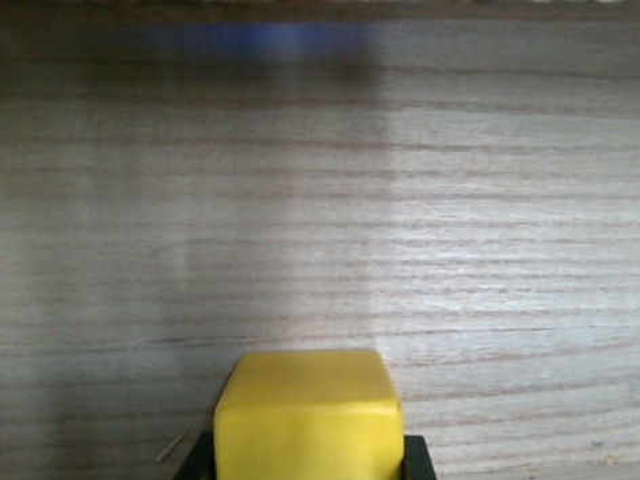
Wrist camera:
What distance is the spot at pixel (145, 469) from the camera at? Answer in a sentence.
The spot at pixel (145, 469) is at a depth of 184 millimeters.
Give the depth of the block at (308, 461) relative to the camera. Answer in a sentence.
From the viewpoint of this photo, the block at (308, 461) is 136 millimeters away.
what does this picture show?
a yellow block sits at the bottom of the view between dark gripper fingers, over a pale wood-grain surface.
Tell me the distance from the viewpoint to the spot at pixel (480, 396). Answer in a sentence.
The camera's distance to the spot at pixel (480, 396) comes out to 188 millimeters.
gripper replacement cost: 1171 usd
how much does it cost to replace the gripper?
replacing the gripper costs 1171 usd.
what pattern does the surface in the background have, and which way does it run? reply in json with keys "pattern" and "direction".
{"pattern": "wood grain", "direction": "horizontal"}
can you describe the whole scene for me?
it's a close-up looking at a pale, wood-grained surface with a yellow block at the bottom edge, between dark gripper fingers. light shines off the right side while the left is in soft shadow. along the top there's a brown edge and a faint bluish patch.
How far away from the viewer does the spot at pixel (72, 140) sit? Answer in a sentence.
From where the picture was taken, the spot at pixel (72, 140) is about 175 millimeters away.
